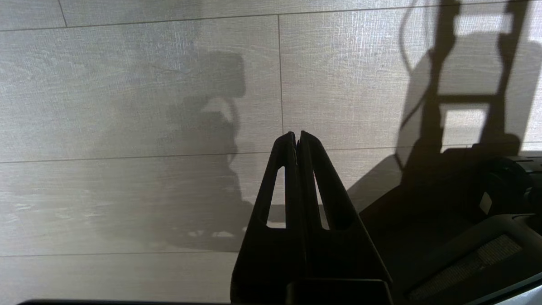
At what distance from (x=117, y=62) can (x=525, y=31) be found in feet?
1.824

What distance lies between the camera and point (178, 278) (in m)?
0.585

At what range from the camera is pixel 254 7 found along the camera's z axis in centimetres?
38.5

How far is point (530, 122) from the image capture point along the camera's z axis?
1.428ft

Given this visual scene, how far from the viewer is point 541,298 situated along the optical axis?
0.802ft

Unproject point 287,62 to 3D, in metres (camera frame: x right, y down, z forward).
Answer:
(0.023, -0.125, 0.412)

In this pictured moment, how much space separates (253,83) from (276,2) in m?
0.109

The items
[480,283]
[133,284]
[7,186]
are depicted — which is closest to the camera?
[480,283]

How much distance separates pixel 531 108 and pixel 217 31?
46.4 cm

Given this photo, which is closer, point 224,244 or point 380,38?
point 380,38

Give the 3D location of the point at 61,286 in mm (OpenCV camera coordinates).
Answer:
(-436, 279, 608)

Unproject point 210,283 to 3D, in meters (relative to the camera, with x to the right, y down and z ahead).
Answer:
(-0.121, 0.262, 0.588)

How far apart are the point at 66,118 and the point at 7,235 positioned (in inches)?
11.71

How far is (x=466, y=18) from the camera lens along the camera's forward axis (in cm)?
38.3

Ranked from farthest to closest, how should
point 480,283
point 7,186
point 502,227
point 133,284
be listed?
1. point 133,284
2. point 7,186
3. point 502,227
4. point 480,283

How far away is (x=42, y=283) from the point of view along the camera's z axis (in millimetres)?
606

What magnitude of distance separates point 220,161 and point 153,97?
5.46 inches

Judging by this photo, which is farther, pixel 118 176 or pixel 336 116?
pixel 118 176

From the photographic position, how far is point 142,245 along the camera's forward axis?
0.555m

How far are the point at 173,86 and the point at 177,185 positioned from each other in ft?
0.545

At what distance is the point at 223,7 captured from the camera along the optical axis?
0.386 metres

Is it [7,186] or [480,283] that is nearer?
[480,283]

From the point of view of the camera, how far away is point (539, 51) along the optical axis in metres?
0.396
